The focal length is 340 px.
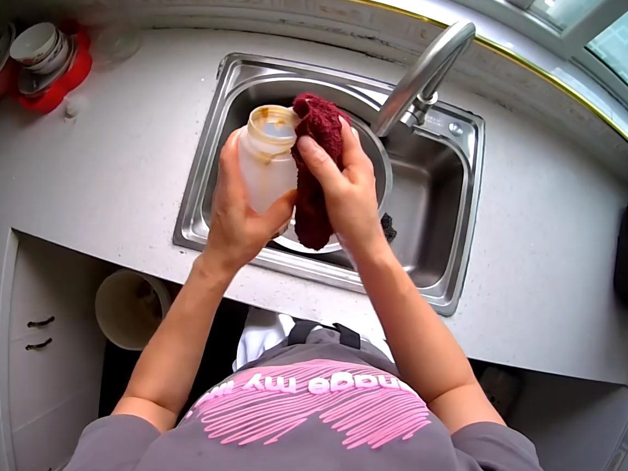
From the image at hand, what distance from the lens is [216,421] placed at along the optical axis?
0.208m

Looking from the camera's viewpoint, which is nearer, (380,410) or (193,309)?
(380,410)

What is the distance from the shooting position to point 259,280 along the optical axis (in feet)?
2.014

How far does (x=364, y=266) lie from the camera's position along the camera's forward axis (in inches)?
12.23

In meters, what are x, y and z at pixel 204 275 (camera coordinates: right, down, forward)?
(-0.111, 0.040, 0.326)

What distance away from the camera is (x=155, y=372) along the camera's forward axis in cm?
31.9

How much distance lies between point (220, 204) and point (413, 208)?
0.601 m

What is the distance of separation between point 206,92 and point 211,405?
619mm

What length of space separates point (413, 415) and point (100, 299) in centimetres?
118.3

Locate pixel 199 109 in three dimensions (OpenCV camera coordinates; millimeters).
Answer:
(-226, -265, 630)

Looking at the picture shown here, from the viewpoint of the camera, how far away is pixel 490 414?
0.873 ft

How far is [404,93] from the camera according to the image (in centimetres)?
32.6

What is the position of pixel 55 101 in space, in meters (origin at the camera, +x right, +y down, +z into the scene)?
(-0.630, -0.361, 0.607)

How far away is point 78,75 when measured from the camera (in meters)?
0.619

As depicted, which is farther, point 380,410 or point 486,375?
point 486,375

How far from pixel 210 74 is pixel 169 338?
1.860ft

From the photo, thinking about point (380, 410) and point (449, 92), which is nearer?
point (380, 410)

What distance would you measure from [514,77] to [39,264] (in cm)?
135.0

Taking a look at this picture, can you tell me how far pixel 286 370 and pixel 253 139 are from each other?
20.1cm

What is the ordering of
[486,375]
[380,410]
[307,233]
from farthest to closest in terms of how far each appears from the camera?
[486,375], [307,233], [380,410]

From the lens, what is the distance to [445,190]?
2.569 ft

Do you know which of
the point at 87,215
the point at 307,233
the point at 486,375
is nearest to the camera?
the point at 307,233

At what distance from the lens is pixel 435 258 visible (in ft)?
2.546
